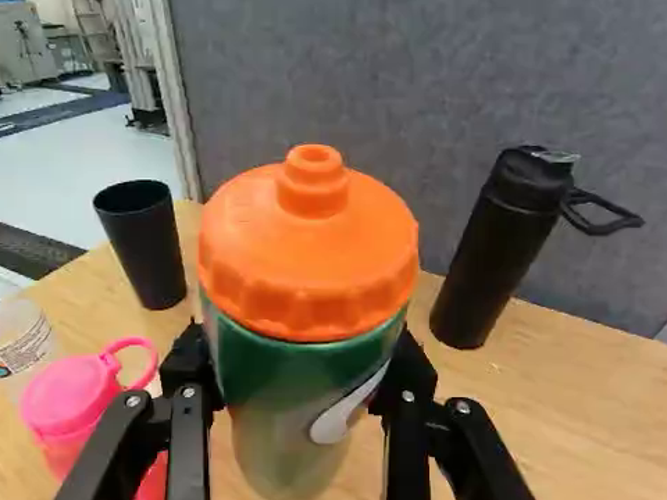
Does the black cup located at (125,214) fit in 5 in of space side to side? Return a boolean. True
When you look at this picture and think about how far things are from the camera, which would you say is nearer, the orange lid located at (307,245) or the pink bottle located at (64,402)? The orange lid sits closer.
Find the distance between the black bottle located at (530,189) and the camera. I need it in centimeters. Its depth is about 29.7 cm.
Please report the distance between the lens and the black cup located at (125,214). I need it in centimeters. Somewhere near 37.5 cm.
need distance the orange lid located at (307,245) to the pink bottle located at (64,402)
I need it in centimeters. approx 20.6 cm
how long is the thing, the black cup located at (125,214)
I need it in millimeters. around 180 mm
